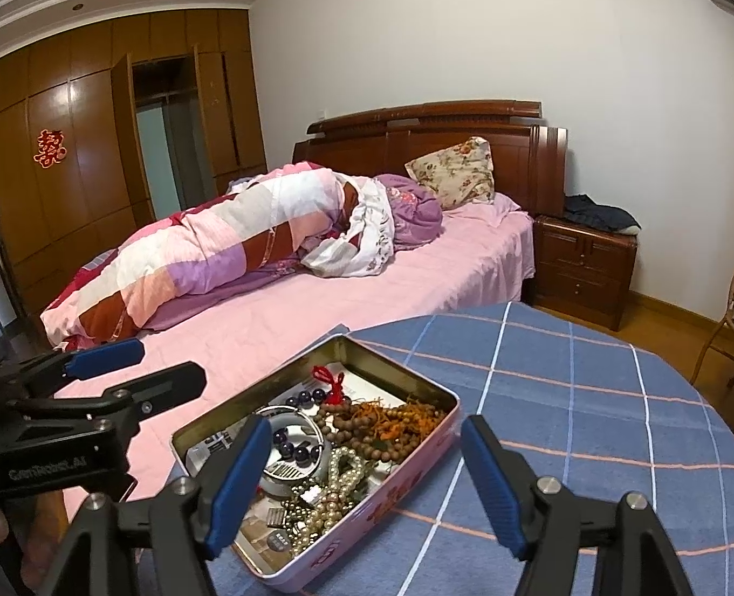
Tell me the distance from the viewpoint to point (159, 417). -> 50.6 cm
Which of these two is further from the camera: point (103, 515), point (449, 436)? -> Point (449, 436)
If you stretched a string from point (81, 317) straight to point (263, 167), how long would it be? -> 279.5 cm
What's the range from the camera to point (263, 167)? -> 308.6 cm
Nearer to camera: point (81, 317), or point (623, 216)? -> Point (81, 317)
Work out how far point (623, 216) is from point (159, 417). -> 199.0 cm
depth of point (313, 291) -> 90.6 cm
